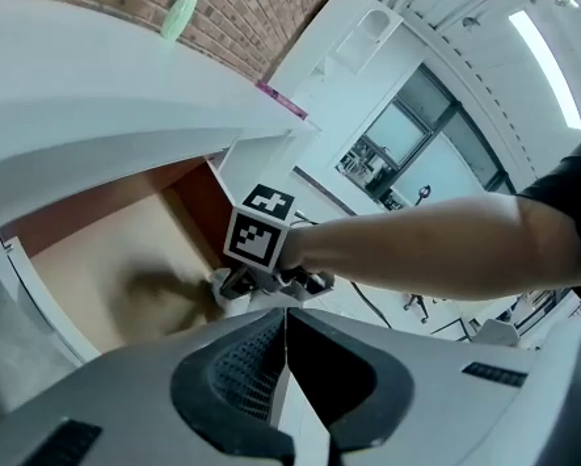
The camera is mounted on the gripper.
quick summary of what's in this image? A tilted wide-angle view past black gripper fingers shows a person's arm holding a device with a black-and-white marker cube by an open drawer, in a bright room with a brick wall and windows.
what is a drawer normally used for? storing things
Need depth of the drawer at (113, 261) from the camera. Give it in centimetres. Approx. 21.0 cm.
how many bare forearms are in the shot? There is one bare forearm.
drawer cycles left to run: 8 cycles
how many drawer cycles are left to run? There are 8 cycles left to run.
